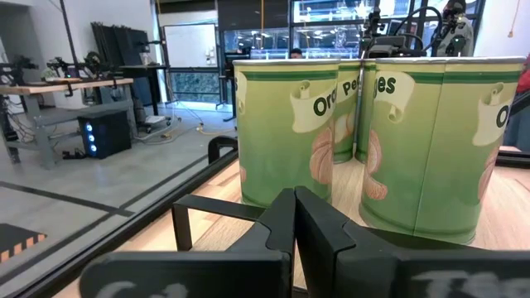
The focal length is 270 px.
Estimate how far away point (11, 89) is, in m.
2.517
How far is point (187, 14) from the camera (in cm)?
509.3
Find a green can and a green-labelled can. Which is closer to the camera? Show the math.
Green can: at (286, 88), depth ≈ 14.7 cm
Green-labelled can: at (368, 62), depth ≈ 24.4 cm
Compare the depths: 14.7 < 24.4
Answer: green can
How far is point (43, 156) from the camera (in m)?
2.766
